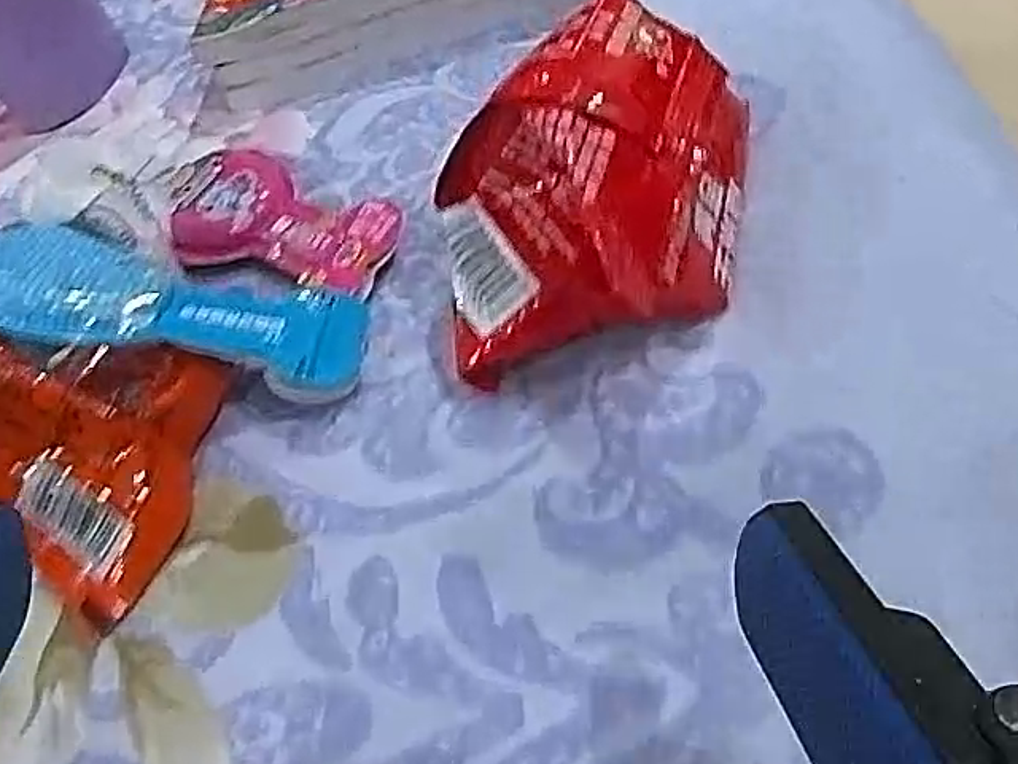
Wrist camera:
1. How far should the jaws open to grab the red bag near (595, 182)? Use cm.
Best guess: 6.9 centimeters.
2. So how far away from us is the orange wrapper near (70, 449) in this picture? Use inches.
Somewhere near 8.2 inches.
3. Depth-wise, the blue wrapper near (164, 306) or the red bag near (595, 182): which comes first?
Pretty sure it's the red bag.
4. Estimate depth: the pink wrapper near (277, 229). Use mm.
273 millimeters or so.
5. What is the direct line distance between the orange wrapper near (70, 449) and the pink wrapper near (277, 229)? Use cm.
That's roughly 9.1 centimeters.
